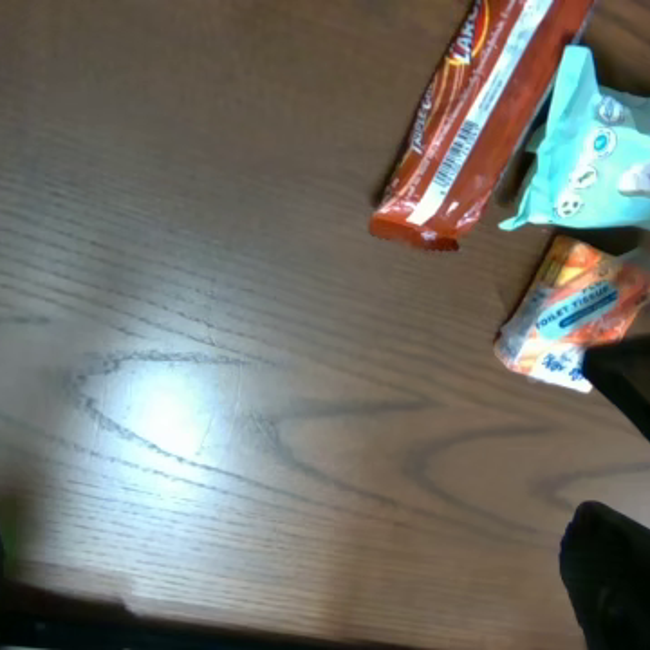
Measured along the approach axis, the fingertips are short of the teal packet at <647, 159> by 19.5cm.
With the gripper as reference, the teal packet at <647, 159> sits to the right.
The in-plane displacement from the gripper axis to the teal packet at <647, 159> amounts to 16.4cm right and 2.5cm up.
